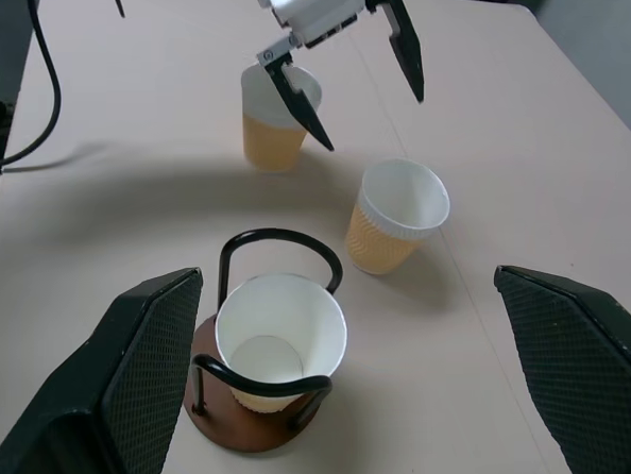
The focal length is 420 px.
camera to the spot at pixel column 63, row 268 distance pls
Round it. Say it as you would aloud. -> thirty-one centimetres
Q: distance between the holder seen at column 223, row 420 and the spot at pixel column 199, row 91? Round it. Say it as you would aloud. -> thirty-four centimetres
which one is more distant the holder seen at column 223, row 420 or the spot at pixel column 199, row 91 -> the spot at pixel column 199, row 91
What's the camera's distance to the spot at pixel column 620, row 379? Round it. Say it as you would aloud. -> six centimetres
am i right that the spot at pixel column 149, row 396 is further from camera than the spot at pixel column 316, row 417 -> no
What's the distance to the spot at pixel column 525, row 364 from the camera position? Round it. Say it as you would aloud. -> nine centimetres
